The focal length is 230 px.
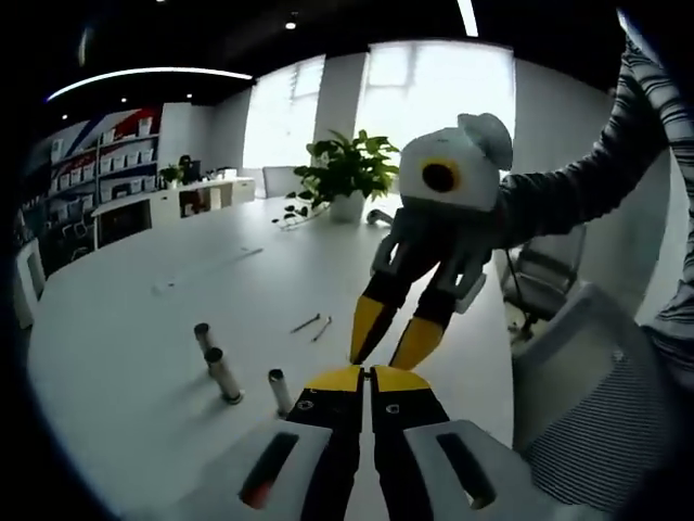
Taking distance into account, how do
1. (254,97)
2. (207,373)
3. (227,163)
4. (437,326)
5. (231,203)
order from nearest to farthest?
(437,326)
(207,373)
(231,203)
(254,97)
(227,163)

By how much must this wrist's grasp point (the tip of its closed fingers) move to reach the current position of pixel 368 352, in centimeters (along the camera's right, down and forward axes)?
(0.1, 0.2, 3.7)

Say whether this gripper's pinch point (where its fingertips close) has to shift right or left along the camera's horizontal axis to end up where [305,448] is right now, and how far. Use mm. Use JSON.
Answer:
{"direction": "left", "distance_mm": 19}

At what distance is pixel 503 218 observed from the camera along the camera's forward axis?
183mm

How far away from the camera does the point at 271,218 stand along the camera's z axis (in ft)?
2.752

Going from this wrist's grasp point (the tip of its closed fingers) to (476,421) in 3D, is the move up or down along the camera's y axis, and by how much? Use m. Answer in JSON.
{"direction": "down", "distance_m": 0.111}

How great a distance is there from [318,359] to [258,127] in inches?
175.16

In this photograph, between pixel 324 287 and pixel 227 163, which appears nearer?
pixel 324 287

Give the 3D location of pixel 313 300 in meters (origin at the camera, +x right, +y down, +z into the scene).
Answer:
(-0.080, 0.058, 0.380)

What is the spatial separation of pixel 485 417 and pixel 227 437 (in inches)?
10.57

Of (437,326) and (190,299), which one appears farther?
(190,299)

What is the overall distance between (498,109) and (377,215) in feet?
7.273

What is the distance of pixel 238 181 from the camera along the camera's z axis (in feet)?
9.010

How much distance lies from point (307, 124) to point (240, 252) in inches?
125.48

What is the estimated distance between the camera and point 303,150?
120.70 inches

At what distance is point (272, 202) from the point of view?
116.6 centimetres

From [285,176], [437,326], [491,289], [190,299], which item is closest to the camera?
[437,326]

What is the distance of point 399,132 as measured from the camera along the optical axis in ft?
7.670

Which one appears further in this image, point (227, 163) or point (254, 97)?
point (227, 163)

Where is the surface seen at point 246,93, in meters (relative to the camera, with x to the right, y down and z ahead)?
(-2.318, -3.465, 3.234)

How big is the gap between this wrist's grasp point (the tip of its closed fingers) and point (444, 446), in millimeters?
70

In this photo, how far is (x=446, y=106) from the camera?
1993mm

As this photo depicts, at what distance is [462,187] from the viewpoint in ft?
0.441

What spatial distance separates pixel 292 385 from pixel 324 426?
0.613 ft

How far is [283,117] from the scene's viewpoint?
9.996ft

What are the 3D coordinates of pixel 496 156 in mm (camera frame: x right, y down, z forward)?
(93, -76, 127)

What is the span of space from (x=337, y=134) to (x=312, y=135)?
97.23 inches
